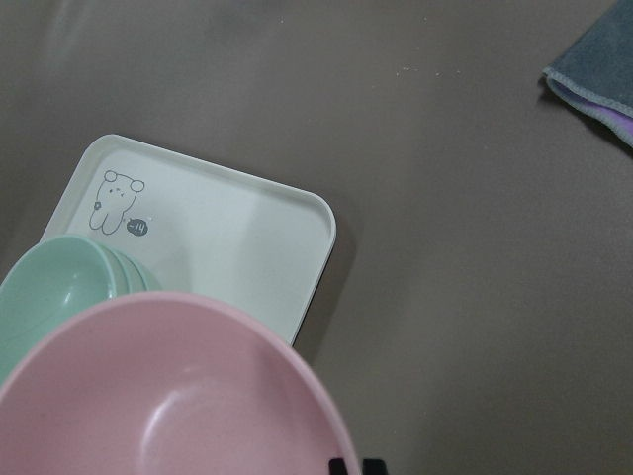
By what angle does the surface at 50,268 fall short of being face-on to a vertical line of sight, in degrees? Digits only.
67
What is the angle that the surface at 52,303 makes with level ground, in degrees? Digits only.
52
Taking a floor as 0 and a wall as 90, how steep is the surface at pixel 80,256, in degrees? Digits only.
63
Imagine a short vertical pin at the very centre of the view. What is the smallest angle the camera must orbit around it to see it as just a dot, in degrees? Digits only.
27
